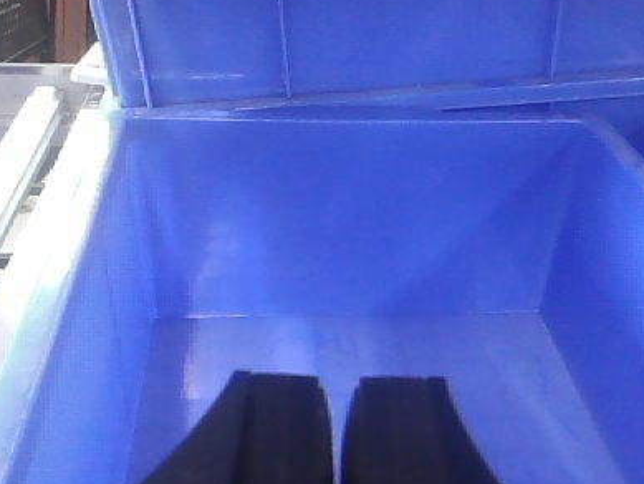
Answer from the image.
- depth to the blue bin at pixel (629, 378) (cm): 50.8
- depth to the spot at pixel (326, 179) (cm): 58.4
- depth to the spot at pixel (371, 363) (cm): 60.0
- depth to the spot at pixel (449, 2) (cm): 55.4
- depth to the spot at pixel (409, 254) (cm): 61.9
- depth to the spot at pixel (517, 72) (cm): 58.5
